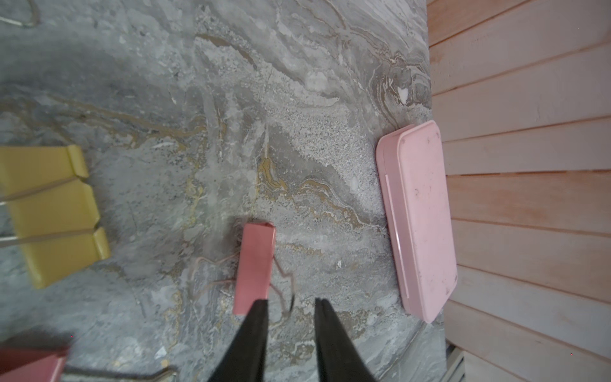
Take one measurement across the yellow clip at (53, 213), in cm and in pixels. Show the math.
Real size ≈ 1.7 cm
Opposite edges: (46, 190), (60, 232)
Apparent size = sqrt((60 - 46)^2 + (232 - 190)^2) = 44 px
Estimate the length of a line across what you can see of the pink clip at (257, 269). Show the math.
Real size ≈ 2.2 cm
Opposite edges: (237, 267), (272, 271)
Apparent size = sqrt((272 - 237)^2 + (271 - 267)^2) = 35 px
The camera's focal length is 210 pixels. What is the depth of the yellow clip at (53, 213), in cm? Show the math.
Distance from the camera = focal length * real size / apparent size = 210 * 1.7 / 44 = 8.1 cm
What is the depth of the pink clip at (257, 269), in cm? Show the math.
Distance from the camera = focal length * real size / apparent size = 210 * 2.2 / 35 = 13.2 cm
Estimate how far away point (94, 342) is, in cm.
10.7
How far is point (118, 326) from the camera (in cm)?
11.2
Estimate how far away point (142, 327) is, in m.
0.117
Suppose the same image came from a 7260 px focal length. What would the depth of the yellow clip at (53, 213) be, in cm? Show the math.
Distance from the camera = focal length * real size / apparent size = 7260 * 1.7 / 44 = 280.5 cm
